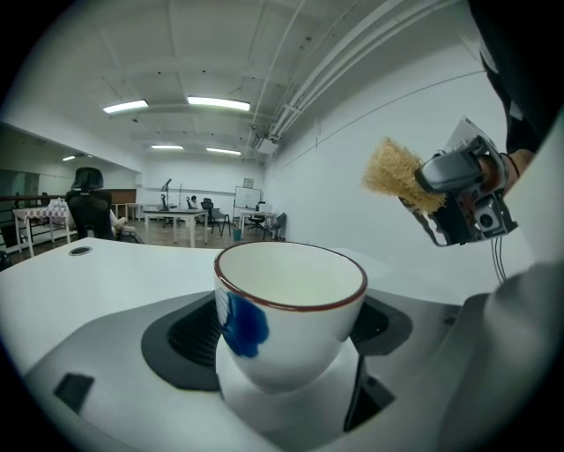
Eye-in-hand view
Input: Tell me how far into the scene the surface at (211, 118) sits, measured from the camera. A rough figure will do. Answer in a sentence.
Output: From the lens, the surface at (211, 118) is about 3.0 metres away.
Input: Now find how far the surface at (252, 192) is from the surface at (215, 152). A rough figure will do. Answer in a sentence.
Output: Between the surface at (215, 152) and the surface at (252, 192), the distance is 2.3 metres.
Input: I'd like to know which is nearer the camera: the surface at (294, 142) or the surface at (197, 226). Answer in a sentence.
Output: Of the surface at (294, 142) and the surface at (197, 226), the shallower in depth is the surface at (294, 142).
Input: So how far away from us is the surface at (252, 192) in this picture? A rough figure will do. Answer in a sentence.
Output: The estimated depth of the surface at (252, 192) from the camera is 5.6 metres.
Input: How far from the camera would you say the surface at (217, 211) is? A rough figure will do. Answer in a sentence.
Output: From where the picture was taken, the surface at (217, 211) is about 3.6 metres away.
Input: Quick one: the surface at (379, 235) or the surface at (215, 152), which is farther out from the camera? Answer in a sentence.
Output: Of the surface at (215, 152) and the surface at (379, 235), the more distant from the viewpoint is the surface at (215, 152).
